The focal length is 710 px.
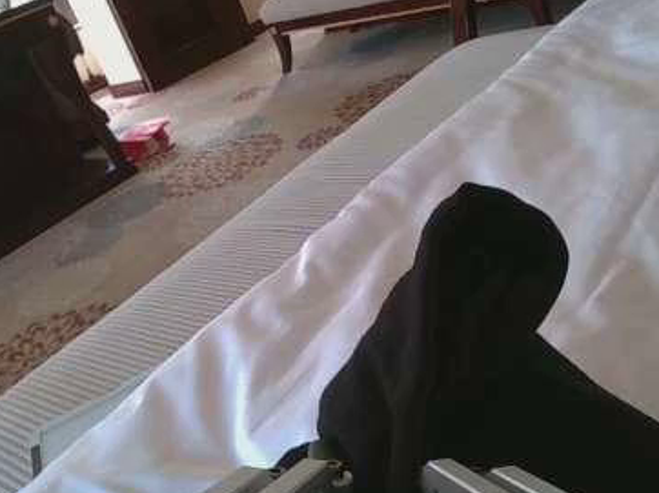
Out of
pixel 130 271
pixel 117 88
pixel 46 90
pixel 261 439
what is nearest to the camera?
pixel 261 439

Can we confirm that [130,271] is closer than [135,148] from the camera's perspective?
Yes

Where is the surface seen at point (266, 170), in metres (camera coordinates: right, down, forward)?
(-0.238, -0.285, 2.714)

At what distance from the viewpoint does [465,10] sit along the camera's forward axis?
1.69 m

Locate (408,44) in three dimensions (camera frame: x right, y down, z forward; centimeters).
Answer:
(39.1, -99.9, 359.9)

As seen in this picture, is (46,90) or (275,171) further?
(46,90)

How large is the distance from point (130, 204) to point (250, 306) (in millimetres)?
2482

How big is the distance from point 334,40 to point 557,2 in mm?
1549

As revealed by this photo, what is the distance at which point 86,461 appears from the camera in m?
0.44

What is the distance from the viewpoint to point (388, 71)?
3.31m

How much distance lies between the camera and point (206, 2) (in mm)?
4920

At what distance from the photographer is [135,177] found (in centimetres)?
321.0

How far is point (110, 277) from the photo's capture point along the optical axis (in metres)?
2.31

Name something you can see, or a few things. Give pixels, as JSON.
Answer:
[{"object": "black cloth", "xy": [485, 375]}]

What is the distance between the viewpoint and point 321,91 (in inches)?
134.30

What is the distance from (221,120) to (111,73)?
5.928 feet

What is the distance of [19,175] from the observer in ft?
10.13

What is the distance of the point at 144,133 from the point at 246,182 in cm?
98.5
